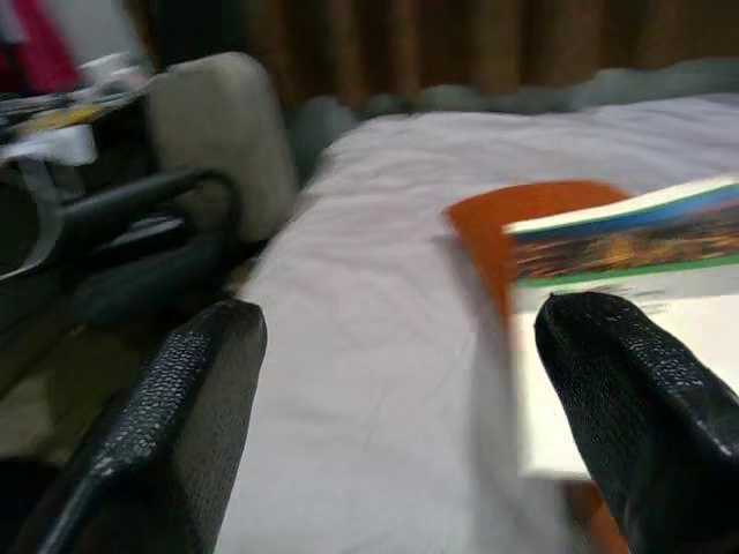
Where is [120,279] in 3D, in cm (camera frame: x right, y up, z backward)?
(-47.2, -0.6, -87.5)

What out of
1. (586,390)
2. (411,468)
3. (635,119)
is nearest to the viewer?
(586,390)

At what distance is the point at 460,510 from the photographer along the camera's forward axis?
358 millimetres

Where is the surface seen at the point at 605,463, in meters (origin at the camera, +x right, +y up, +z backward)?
(0.039, -0.031, -0.079)

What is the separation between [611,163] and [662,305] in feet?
1.907

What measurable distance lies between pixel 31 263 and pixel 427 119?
816mm

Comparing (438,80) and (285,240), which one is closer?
(285,240)

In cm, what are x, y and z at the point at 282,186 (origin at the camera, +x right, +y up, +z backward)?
(-15.9, 15.7, -82.1)

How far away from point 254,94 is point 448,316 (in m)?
0.501

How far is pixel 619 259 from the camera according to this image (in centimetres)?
40.6

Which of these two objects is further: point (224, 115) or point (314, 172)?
point (314, 172)

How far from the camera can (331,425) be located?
0.443 m

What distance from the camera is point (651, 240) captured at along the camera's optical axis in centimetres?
40.9

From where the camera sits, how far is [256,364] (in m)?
0.100

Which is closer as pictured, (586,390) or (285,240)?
(586,390)

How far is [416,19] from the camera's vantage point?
95.3 centimetres

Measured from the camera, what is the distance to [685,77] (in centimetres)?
96.6

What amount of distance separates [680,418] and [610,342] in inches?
0.66

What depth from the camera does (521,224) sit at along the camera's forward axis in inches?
19.47

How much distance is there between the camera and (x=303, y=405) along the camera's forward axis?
1.542ft

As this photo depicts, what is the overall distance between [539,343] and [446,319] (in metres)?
0.437

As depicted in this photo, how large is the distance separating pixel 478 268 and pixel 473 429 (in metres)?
0.192

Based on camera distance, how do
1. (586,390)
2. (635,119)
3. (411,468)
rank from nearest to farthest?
(586,390)
(411,468)
(635,119)
